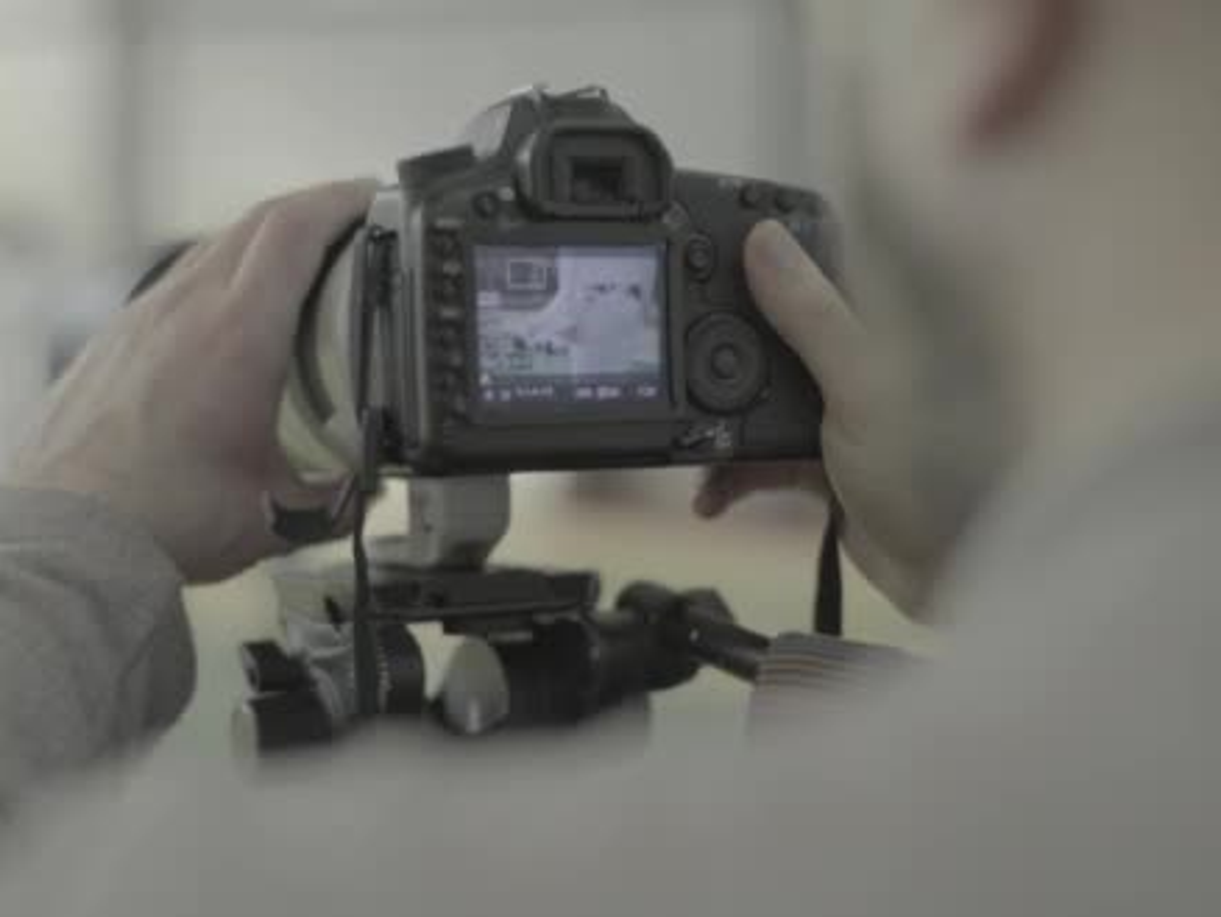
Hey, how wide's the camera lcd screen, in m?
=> 0.060
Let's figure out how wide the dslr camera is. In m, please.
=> 0.124
